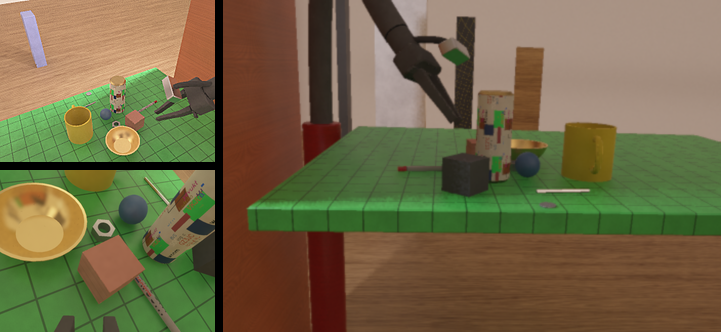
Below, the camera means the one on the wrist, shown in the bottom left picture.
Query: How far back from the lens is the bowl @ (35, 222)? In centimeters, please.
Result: It's about 20.2cm away.
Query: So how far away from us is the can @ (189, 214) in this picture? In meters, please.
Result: 0.153m, roughly.
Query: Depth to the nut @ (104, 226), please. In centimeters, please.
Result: I'd estimate 22.4cm.
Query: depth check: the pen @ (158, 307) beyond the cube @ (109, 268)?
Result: yes
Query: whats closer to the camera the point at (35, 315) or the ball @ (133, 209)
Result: The point at (35, 315) is the nearer one.
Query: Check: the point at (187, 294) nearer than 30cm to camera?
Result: yes
